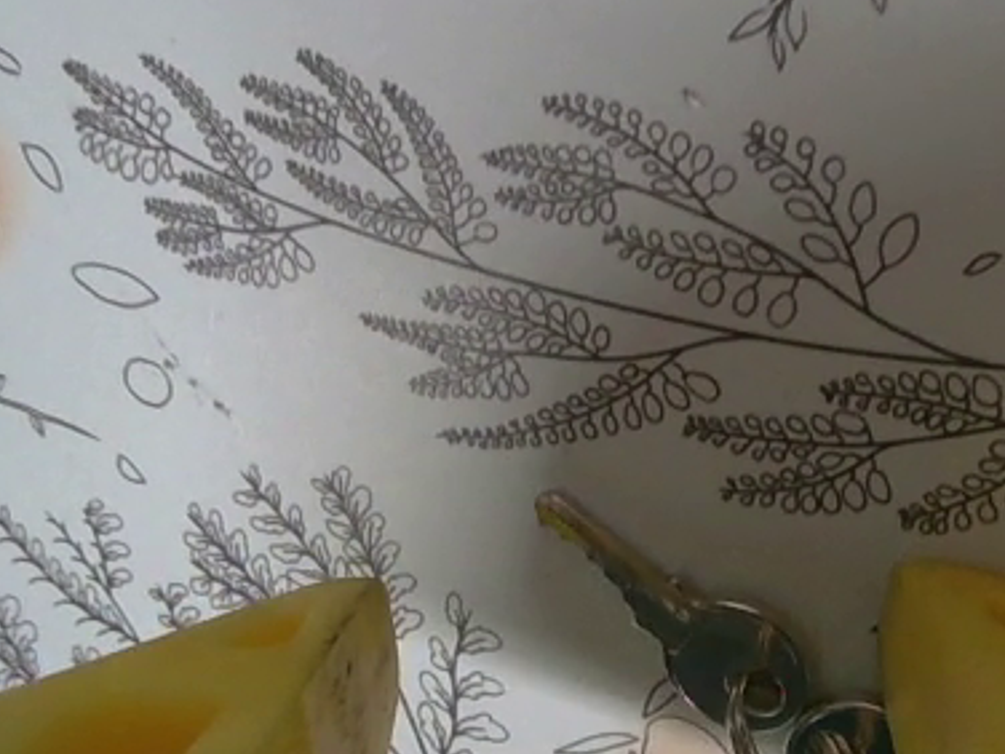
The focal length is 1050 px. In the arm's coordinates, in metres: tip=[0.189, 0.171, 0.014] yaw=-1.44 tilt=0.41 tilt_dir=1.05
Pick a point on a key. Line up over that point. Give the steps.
Key: pixel (717, 640)
Where the gripper would land: (661, 587)
Offset right in the picture ≈ 0.005 m
Offset up in the picture ≈ -0.005 m
Picture right, in the arm's axes = (cos(yaw), sin(yaw)) = (cos(-1.44), sin(-1.44)) = (0.130, -0.991)
Picture up, in the arm's axes = (-sin(yaw), cos(yaw)) = (0.991, 0.130)
Move = offset right * picture right + offset up * picture up = 0.005 * (0.130, -0.991) + (-0.005) * (0.991, 0.130) = (-0.004, -0.006) m
Target = tip + move = (0.189, 0.171) + (-0.004, -0.006) = (0.185, 0.165) m
Distance to move = sqrt((-0.004)^2 + (-0.006)^2) = 0.007 m
Lined up to begin with (within 0.02 m)? 0.007 < 0.02, so yes
